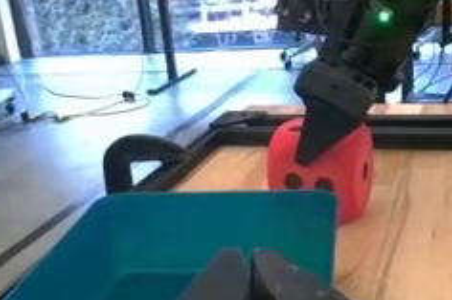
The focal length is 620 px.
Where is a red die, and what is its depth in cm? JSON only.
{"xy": [338, 174], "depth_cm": 52.9}
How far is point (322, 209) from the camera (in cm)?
44.5
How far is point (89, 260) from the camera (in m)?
0.46
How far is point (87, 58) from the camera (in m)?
5.43
